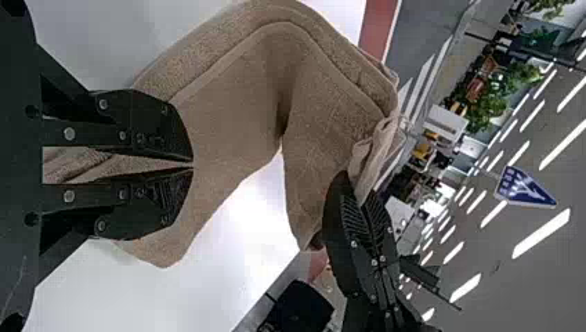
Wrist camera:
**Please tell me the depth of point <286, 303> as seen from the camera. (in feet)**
15.1 feet

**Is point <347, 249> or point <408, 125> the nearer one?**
Point <347, 249>

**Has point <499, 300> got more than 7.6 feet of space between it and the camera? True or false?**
True

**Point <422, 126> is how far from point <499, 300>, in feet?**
14.9 feet

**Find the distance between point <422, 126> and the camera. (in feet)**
25.8 feet

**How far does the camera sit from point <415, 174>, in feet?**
31.3 feet

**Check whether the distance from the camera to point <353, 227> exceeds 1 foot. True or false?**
False

